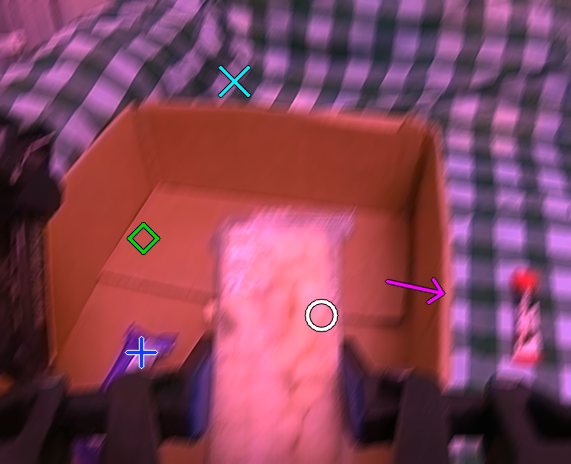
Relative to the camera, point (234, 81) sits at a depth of 0.653m.
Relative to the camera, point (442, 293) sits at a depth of 0.255m.
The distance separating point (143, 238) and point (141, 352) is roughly 0.144m.
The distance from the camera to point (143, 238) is 0.443m.
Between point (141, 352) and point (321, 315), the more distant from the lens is point (141, 352).
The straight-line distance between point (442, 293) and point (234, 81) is 0.490m.
